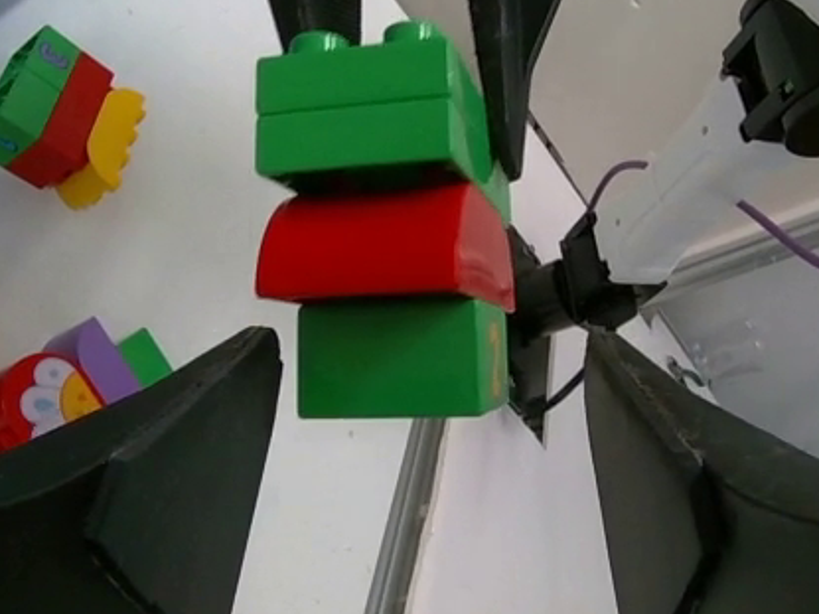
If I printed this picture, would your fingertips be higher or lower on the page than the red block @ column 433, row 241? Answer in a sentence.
In the picture, the fingertips appear lower than the red block @ column 433, row 241.

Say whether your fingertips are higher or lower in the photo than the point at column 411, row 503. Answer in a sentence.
The fingertips are higher in the photo.

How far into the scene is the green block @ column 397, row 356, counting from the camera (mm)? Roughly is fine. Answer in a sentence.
The green block @ column 397, row 356 appears at a camera distance of 124 mm.

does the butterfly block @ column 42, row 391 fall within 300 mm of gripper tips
yep

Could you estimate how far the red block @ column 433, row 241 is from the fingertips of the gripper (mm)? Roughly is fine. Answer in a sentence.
Measured at the fingertips, my distance to the red block @ column 433, row 241 is 41 mm.

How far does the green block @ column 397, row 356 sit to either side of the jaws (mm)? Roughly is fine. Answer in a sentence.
In the left-right direction, the green block @ column 397, row 356 is displaced from the claw by 4 mm to the left.

